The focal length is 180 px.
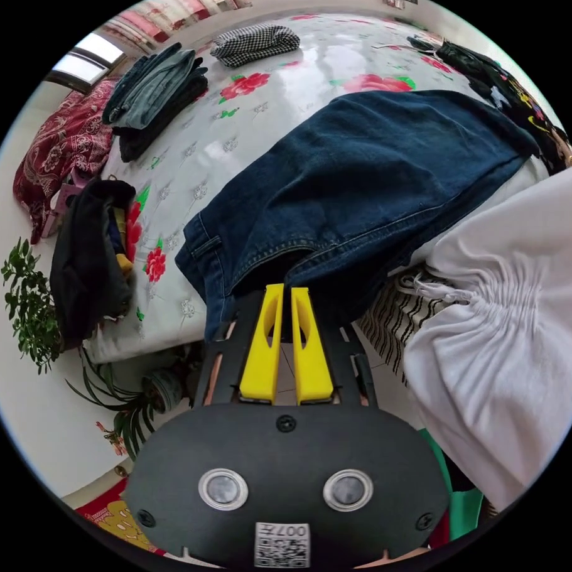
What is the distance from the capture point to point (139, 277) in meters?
0.400

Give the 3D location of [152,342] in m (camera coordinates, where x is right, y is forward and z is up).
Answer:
(-0.375, 0.400, -0.157)

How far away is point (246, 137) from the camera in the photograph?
1.045ft

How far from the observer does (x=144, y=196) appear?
400 mm

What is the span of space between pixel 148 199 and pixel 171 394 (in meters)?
1.158

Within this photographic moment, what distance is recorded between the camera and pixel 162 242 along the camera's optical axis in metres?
0.375

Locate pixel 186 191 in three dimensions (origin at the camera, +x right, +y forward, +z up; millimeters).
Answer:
(-245, 357, 229)

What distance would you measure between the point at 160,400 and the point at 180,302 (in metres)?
1.076

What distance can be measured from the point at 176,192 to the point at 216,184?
135 millimetres

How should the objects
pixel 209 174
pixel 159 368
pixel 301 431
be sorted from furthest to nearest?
pixel 159 368
pixel 209 174
pixel 301 431

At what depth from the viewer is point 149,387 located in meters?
0.850

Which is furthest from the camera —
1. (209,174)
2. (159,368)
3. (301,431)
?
(159,368)

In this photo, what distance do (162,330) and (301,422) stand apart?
46.0cm

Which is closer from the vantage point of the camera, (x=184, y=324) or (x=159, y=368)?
(x=184, y=324)

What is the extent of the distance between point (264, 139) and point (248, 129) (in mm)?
65

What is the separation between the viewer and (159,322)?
0.376m

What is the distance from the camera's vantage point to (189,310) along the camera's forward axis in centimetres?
34.7

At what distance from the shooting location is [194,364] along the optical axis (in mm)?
1249

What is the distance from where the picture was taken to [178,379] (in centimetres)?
100.1

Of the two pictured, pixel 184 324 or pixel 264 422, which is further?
pixel 184 324

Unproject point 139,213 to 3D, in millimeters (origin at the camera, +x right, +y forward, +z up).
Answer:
(-447, 403, 219)

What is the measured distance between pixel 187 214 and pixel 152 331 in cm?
31.4
